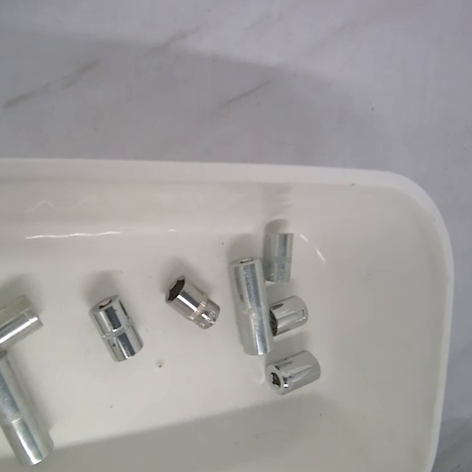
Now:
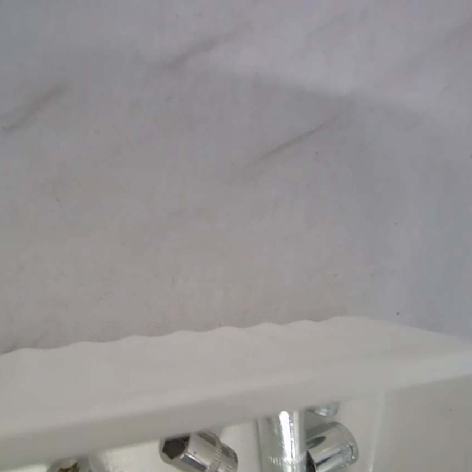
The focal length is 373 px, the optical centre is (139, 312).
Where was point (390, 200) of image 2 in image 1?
[315, 136]
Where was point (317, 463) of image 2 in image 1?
[278, 319]
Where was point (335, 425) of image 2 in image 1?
[292, 297]
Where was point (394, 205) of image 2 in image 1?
[319, 140]
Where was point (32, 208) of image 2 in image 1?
[81, 132]
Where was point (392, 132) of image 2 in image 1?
[310, 89]
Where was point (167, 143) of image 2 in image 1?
[160, 95]
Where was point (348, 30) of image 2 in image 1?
[271, 24]
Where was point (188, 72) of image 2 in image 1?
[171, 52]
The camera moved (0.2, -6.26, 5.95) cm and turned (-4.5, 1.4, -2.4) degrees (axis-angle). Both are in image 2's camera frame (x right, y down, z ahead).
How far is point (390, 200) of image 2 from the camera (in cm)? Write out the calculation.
Same point in image 1: (315, 136)
Lens distortion: small, but non-square pixels can throw off triangulation
Depth ≈ 13.8 cm
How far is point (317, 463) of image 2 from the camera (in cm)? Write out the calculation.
Same point in image 1: (278, 319)
Lens distortion: small, but non-square pixels can throw off triangulation
Depth ≈ 14.2 cm
